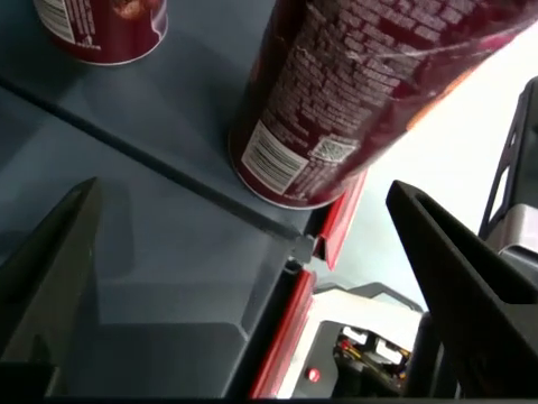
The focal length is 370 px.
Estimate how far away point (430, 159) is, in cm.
132.0
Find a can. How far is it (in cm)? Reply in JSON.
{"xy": [107, 31], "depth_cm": 17.9}
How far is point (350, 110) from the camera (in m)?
0.11
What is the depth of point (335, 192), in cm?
16.6
